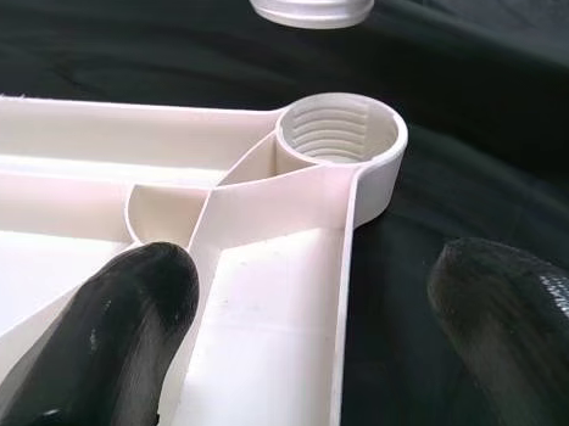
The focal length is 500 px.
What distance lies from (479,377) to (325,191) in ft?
0.383

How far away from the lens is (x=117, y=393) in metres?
0.062

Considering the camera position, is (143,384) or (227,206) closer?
(143,384)

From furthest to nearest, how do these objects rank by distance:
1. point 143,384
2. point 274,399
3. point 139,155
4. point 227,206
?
1. point 139,155
2. point 227,206
3. point 274,399
4. point 143,384

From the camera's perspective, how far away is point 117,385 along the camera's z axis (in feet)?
0.204

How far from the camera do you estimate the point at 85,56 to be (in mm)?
312

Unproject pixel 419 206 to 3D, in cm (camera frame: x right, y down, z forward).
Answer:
(5.8, -0.3, 21.2)

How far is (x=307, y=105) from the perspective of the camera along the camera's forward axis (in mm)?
221

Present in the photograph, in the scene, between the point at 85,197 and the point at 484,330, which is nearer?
the point at 484,330

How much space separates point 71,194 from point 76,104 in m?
0.053

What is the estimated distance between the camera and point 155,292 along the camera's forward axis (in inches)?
3.11

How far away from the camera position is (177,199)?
0.608 feet

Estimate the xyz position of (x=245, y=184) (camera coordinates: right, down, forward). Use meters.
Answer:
(-0.014, -0.010, 0.181)

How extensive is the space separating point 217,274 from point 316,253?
0.126ft

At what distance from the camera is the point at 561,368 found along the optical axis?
0.063m

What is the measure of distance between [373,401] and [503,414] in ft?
0.255

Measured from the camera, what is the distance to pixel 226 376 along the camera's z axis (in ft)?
0.496

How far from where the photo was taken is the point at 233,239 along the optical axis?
19.0 centimetres

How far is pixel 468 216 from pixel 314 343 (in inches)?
3.67

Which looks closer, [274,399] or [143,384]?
[143,384]

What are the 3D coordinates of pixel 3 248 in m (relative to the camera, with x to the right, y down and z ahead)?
(-0.117, 0.015, 0.200)

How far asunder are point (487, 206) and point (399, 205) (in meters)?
0.038

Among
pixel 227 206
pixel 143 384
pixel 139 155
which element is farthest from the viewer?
pixel 139 155
